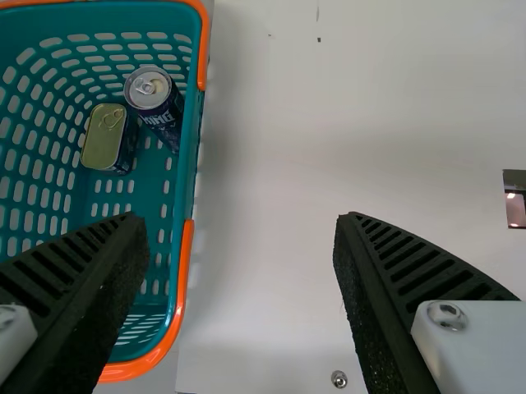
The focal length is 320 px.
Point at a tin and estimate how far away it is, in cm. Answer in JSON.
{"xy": [112, 135], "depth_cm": 45.7}
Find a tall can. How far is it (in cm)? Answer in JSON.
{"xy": [152, 93], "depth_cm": 35.2}
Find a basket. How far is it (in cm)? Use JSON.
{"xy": [70, 55], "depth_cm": 41.9}
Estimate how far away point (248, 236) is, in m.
0.324
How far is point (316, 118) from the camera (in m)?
0.349
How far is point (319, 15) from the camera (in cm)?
37.9
